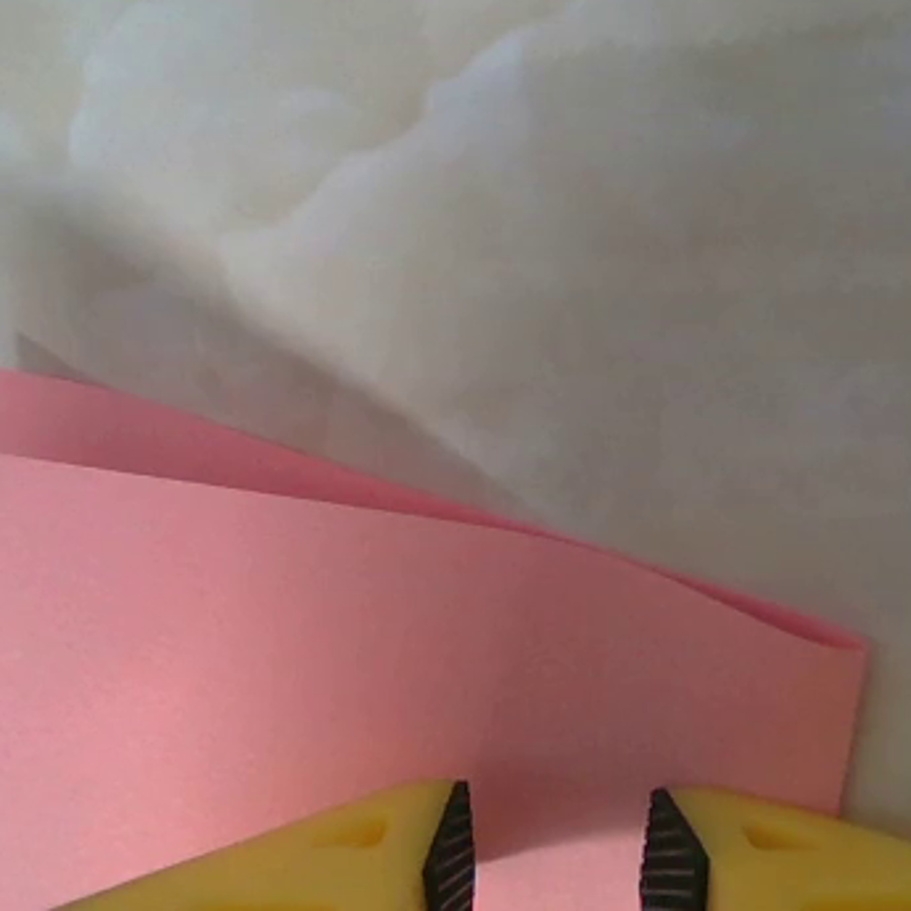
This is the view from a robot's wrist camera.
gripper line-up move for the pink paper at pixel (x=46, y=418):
left 2.3 inches, then up 0.9 inches
